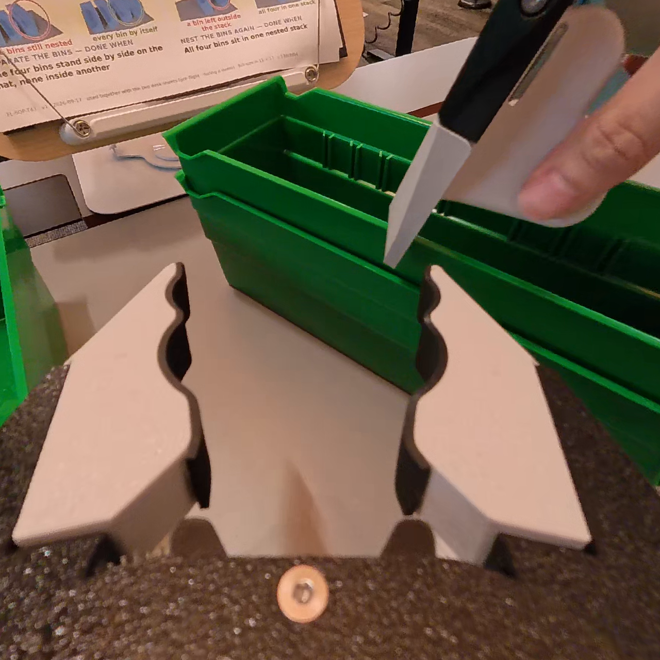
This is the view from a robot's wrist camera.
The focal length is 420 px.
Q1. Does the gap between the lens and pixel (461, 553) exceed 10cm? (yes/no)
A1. No.

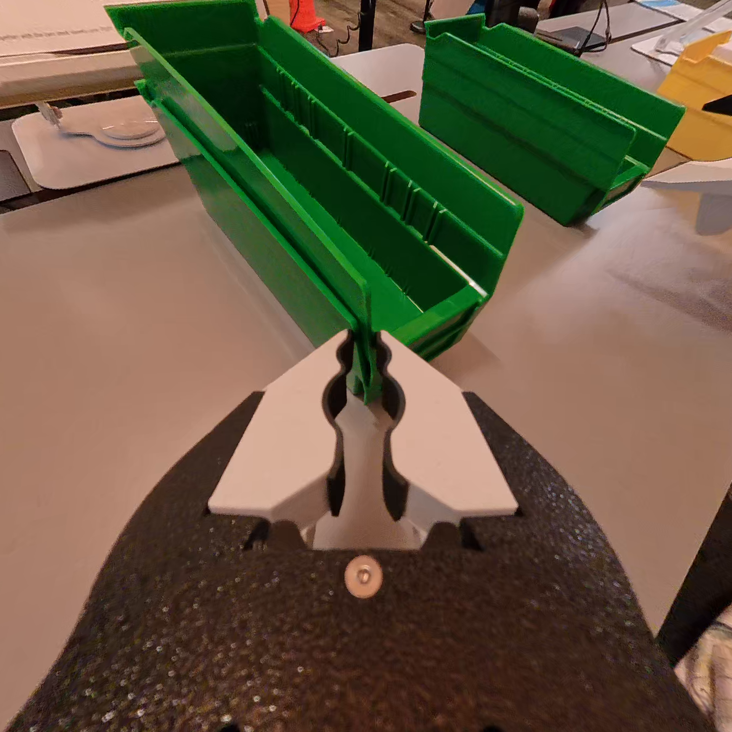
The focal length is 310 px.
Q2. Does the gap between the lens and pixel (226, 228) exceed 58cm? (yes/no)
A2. No.

